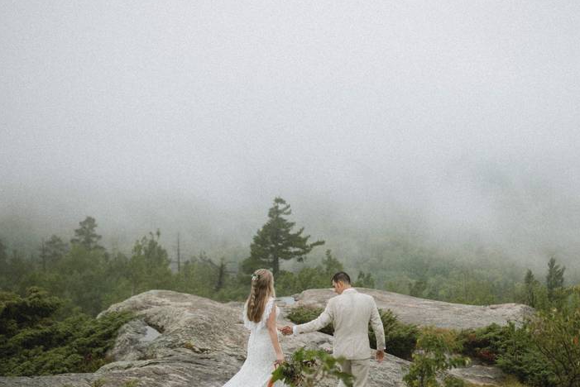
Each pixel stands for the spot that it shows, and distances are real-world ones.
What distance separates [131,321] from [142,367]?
14.7 feet

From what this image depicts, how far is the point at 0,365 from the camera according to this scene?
992 cm

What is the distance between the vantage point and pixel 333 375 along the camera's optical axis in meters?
3.71

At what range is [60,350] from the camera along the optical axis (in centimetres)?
1108

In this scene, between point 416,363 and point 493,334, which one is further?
point 493,334

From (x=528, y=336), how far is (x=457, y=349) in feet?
2.71

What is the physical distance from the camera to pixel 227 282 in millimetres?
75223

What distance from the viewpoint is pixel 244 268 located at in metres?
51.9

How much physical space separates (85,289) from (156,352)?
62.5 meters

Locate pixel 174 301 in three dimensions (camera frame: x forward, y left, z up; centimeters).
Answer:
(1526, 407, -393)

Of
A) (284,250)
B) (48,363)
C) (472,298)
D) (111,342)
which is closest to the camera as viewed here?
(48,363)

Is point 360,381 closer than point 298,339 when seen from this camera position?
Yes

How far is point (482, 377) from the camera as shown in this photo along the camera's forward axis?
1276 cm

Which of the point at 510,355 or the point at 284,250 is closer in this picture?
the point at 510,355

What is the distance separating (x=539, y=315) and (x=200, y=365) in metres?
7.50

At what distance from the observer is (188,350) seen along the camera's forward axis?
431 inches

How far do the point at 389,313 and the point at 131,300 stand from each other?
9.41 metres

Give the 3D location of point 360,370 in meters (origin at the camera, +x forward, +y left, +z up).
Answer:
(7.09, -1.24, -3.12)

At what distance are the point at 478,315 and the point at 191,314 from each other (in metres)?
13.7

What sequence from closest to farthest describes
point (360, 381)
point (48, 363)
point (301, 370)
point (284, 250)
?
point (301, 370) < point (360, 381) < point (48, 363) < point (284, 250)

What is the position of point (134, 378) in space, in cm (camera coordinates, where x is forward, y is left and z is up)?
(808, 292, -354)

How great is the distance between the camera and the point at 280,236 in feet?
166

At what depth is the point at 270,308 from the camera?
737 centimetres
